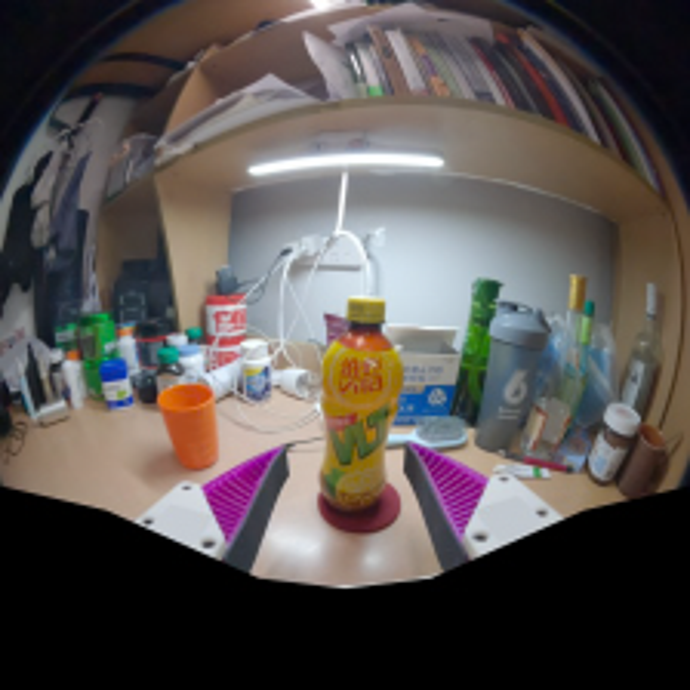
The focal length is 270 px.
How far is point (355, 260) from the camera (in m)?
0.657
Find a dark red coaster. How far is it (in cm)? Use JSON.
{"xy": [361, 509], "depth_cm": 23.0}
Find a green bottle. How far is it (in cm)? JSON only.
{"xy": [478, 340], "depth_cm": 40.3}
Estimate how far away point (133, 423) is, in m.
0.332
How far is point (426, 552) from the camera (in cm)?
18.6
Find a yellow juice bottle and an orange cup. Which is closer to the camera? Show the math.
Yellow juice bottle: pixel (358, 405), depth ≈ 17.8 cm
Orange cup: pixel (192, 423), depth ≈ 25.2 cm
Comparison: 17.8 < 25.2
Answer: yellow juice bottle
